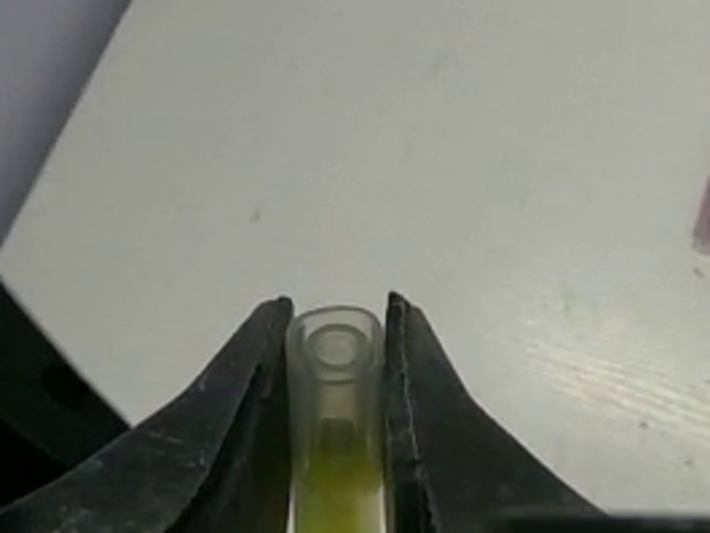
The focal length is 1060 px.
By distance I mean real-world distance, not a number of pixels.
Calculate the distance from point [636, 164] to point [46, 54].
That's roughly 47.0 cm.
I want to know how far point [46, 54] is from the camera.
79.0 cm, roughly.
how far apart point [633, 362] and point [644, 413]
About 2.5 cm.
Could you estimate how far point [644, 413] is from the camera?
That's 48.4 cm.
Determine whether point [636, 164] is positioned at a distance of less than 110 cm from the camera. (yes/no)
Yes.
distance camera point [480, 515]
7.9 cm or so.
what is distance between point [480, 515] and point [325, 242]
Somewhere around 54.2 cm.
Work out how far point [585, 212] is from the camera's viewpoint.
Its depth is about 53.4 cm.
